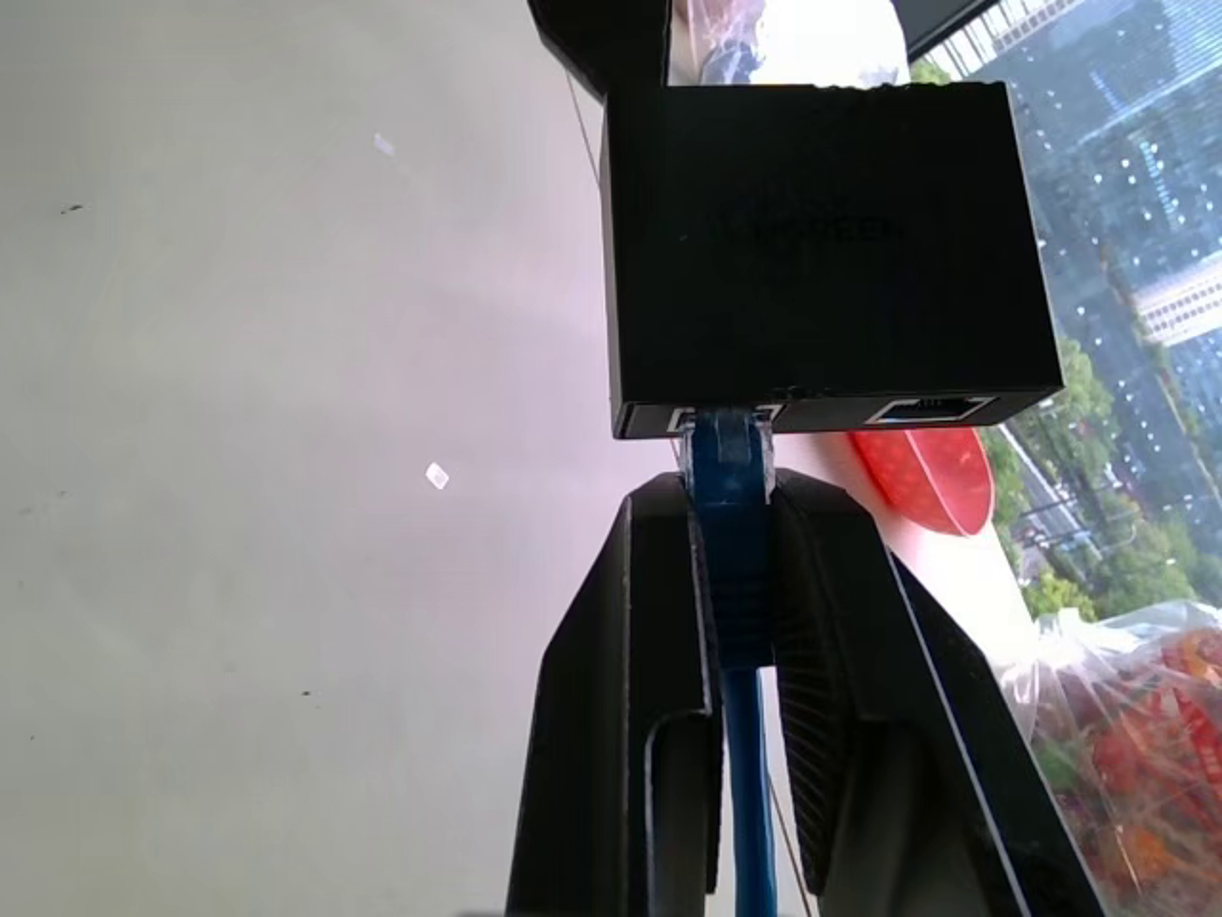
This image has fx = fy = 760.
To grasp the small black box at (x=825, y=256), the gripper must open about 0.05 m.
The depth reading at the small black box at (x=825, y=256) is 0.09 m.
